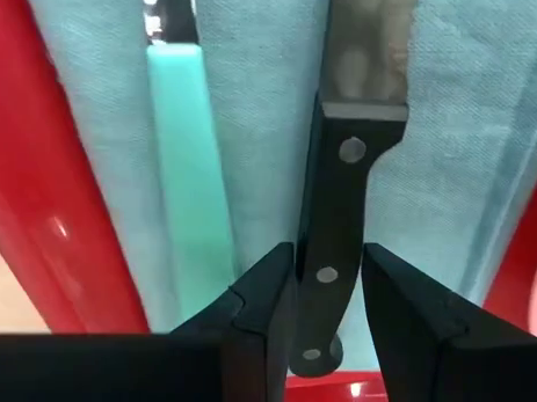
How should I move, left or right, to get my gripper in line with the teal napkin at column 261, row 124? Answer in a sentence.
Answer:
That's left.
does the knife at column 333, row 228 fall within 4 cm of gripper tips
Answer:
yes
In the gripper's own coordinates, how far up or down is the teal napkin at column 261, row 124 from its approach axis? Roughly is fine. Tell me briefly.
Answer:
Roughly 4 cm up.
